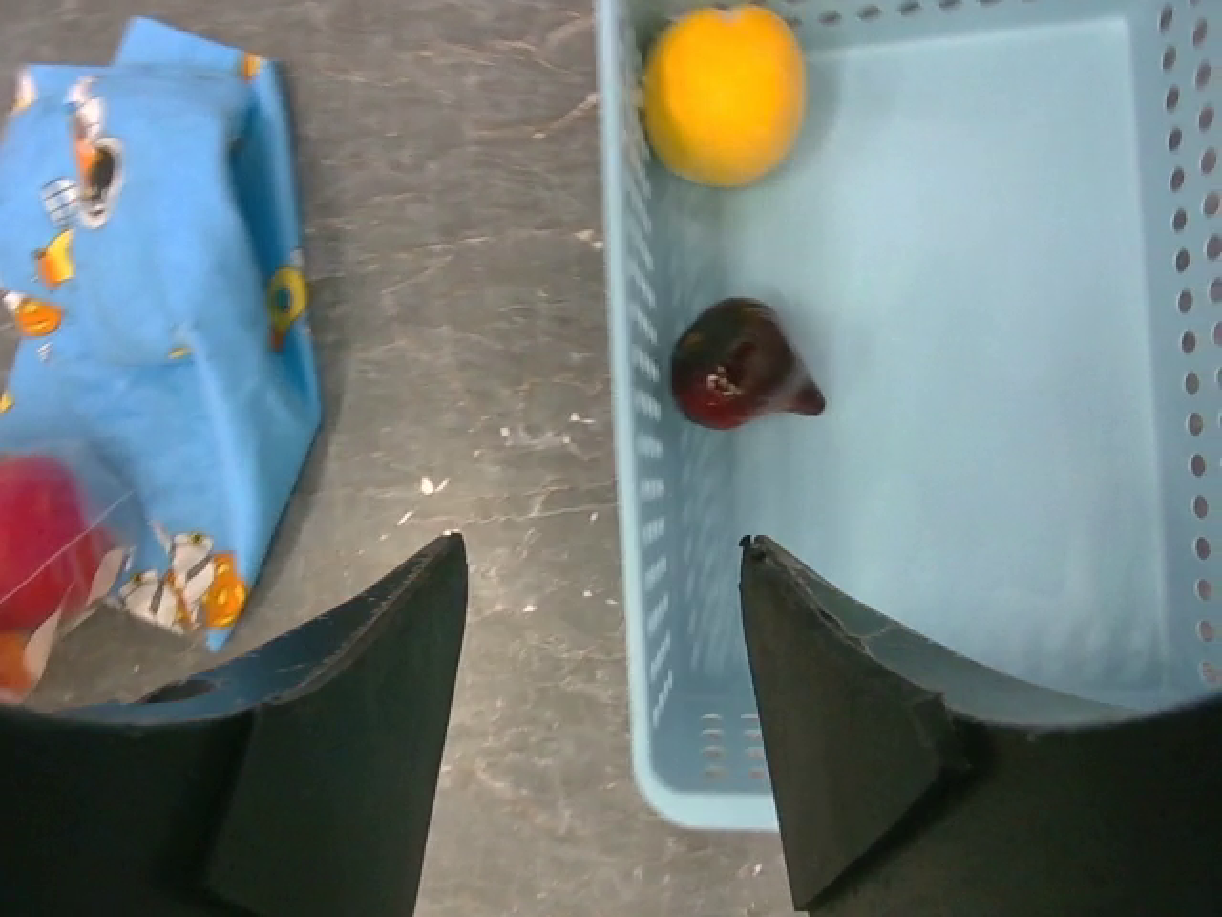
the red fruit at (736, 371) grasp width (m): 0.045
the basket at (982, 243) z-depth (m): 0.296
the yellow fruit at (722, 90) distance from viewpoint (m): 0.257
